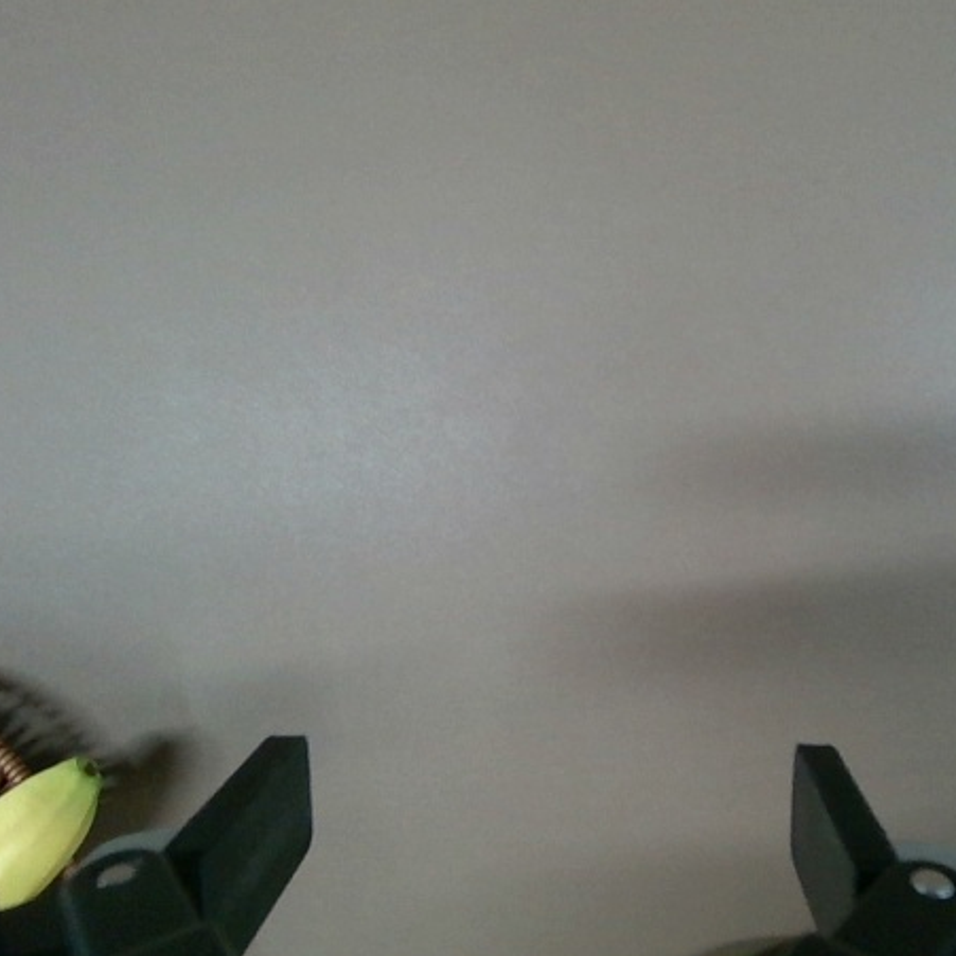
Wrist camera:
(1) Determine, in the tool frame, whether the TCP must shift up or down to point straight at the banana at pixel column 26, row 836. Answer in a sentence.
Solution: For pointing at the banana at pixel column 26, row 836, the required vertical shift in the end effector's frame is down.
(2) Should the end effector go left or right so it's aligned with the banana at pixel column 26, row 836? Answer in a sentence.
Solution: To line up with the banana at pixel column 26, row 836, the gripper must shift left.
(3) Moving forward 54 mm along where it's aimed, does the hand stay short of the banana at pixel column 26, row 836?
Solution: yes
